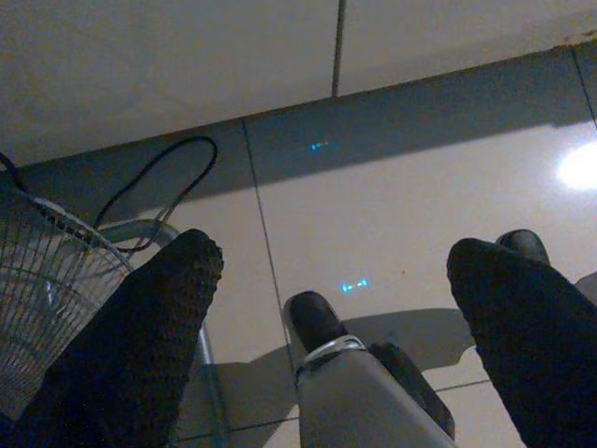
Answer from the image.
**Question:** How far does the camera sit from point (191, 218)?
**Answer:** 63.8 centimeters

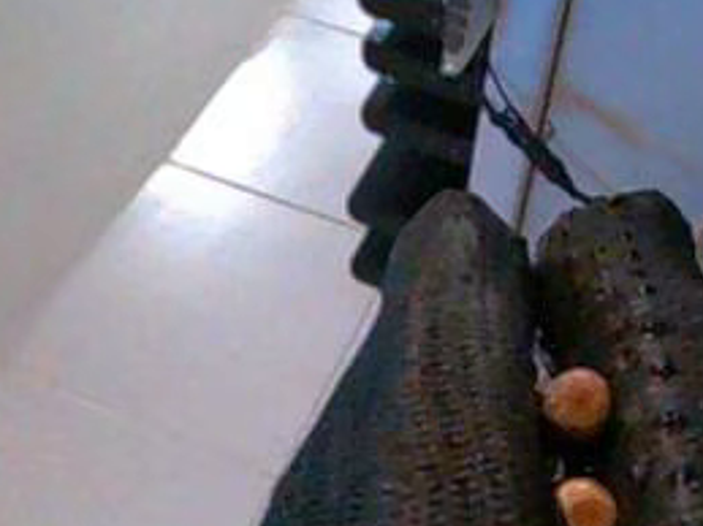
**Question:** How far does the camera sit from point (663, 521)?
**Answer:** 6.3 centimeters

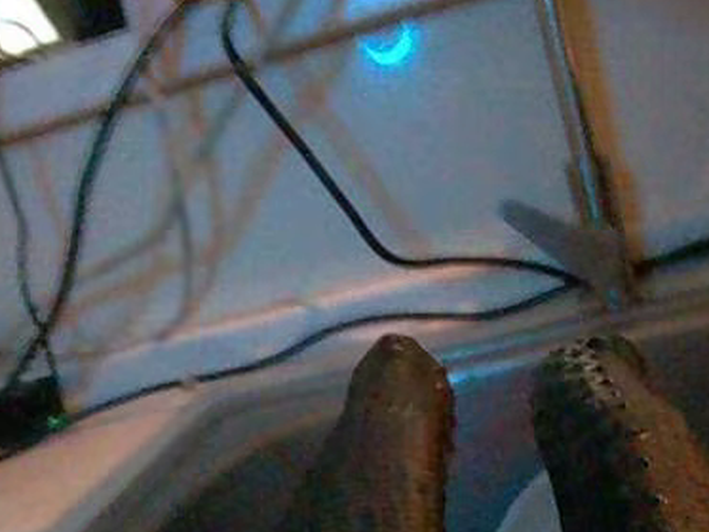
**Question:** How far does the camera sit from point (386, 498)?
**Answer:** 6.5 centimeters

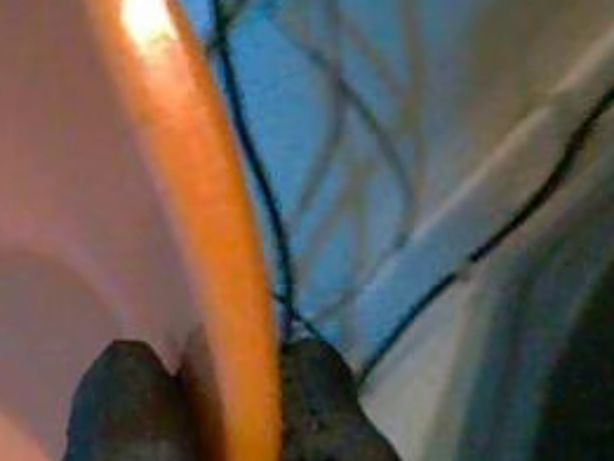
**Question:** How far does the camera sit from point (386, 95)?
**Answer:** 54.6 centimeters

